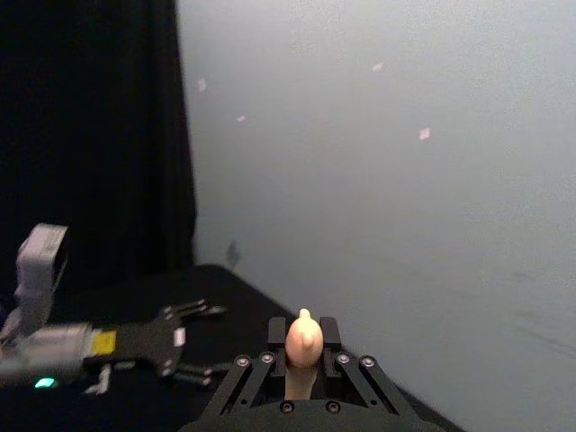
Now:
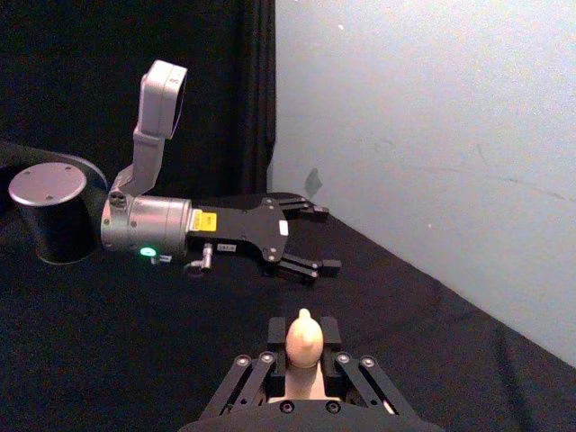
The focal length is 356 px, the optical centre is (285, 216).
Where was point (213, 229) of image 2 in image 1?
[111, 349]
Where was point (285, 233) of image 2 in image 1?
[181, 342]
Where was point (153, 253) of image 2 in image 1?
[51, 382]
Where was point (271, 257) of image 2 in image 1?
[165, 371]
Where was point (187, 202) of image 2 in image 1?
[85, 326]
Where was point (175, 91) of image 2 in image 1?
[50, 258]
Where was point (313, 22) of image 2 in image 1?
[219, 112]
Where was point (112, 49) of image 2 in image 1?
[22, 143]
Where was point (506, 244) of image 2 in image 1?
[388, 314]
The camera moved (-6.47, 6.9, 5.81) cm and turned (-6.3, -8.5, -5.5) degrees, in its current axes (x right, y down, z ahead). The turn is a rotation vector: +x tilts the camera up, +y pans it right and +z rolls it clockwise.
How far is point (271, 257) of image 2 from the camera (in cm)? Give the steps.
In image 1: (165, 371)
Lens distortion: small
With the camera's turn undone = (165, 371) rotated by (6.3, 8.5, 5.5) degrees = (213, 313)
Disparity in x = 213 − 271 = -58 px
Pixels from centre = 213 − 285 = -72 px
Depth = (focal length × move right − pixels from centre × move ahead) ÷ disparity = (356 × (-6.47) − (-72) × 5.81) ÷ (-58) = (-2303.32 − (-418.32)) ÷ (-58) = -1885 ÷ (-58) = 32.5 cm
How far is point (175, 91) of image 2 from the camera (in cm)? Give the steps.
In image 1: (50, 258)
Lens distortion: small
With the camera's turn undone = (50, 258) rotated by (6.3, 8.5, 5.5) degrees = (119, 198)
Disparity in y = 198 − 91 = 107 px
Pixels from centre = 198 − 216 = -18 px
Depth = (focal length × move down − pixels from centre × move ahead) ÷ disparity = (356 × 6.9 − (-18) × 5.81) ÷ 107 = (2456.4 − (-104.58)) ÷ 107 = 2560.98 ÷ 107 = 23.9 cm
